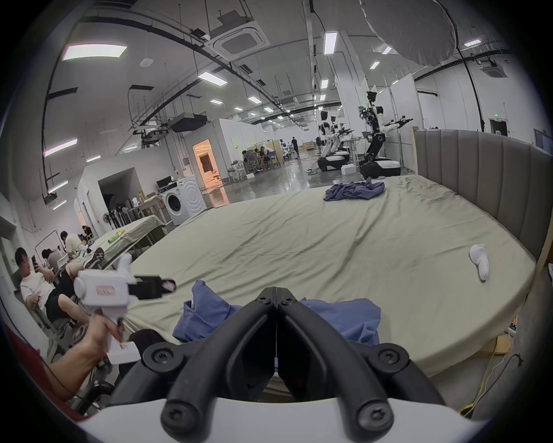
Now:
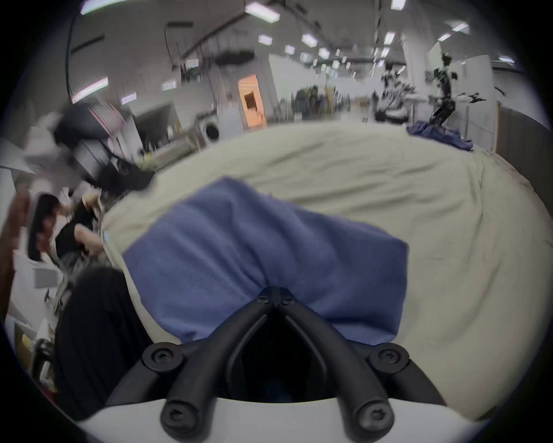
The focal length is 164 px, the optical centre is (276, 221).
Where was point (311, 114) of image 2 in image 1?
[262, 170]
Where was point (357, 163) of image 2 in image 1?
[268, 259]
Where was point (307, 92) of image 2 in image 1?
[255, 151]
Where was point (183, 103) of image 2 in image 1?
[144, 168]
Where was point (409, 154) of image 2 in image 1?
[306, 238]
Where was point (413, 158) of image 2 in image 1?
[306, 243]
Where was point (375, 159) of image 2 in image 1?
[279, 254]
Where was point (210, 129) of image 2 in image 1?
[171, 199]
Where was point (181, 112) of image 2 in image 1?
[142, 177]
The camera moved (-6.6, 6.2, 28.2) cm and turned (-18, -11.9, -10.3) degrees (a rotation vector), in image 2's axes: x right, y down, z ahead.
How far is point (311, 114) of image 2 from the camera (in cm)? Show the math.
In image 1: (262, 170)
Lens distortion: too large to triangulate
Depth ≈ 566.3 cm
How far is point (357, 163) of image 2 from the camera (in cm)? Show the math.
In image 1: (268, 259)
Lens distortion: too large to triangulate
Depth ≈ 25.4 cm
